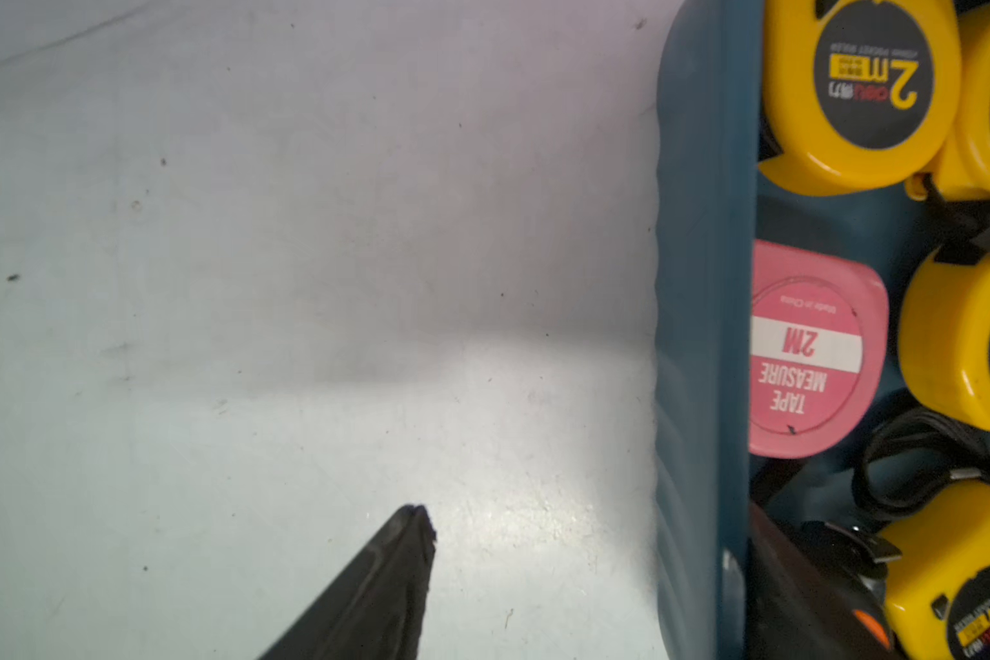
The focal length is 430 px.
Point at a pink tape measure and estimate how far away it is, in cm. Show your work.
Location: (819, 298)
Edge pixels: (814, 453), (822, 255)
Apparent span = √((822 - 814)² + (453 - 255)²) = 198 px
Actual span ≈ 5.1 cm
Depth = focal length · actual span / apparent span = 430 · 5.1 / 198 = 11.1 cm
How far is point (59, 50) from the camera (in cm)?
9.9
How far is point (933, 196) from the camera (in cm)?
12.7
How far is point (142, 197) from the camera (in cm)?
10.6
